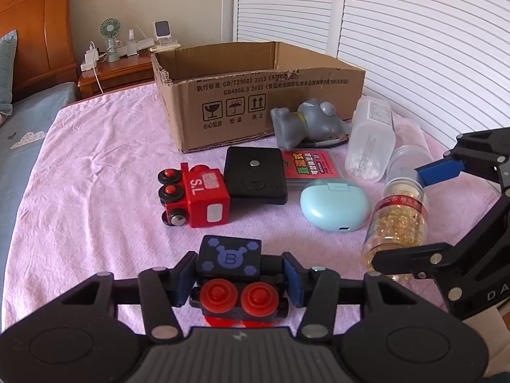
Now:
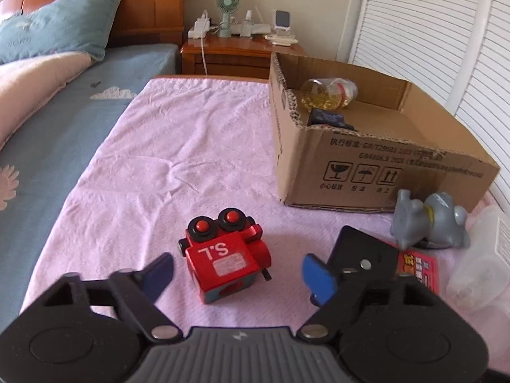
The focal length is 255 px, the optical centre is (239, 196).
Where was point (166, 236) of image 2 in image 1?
[101, 201]
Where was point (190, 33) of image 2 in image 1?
[82, 66]
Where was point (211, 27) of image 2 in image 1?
[100, 55]
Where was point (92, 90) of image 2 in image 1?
[11, 141]
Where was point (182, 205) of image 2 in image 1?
[107, 179]
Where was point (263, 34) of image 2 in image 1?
[148, 48]
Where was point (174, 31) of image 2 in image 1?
[68, 69]
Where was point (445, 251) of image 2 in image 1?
[338, 147]
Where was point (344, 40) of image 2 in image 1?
[224, 31]
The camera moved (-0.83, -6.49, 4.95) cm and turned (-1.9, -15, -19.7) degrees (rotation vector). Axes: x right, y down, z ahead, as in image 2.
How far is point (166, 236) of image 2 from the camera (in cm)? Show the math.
In image 1: (101, 201)
Lens distortion: too large to triangulate
Depth by eye: about 18.2 cm
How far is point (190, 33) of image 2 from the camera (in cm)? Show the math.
In image 1: (82, 66)
Lens distortion: too large to triangulate
Depth by eye: about 85.6 cm
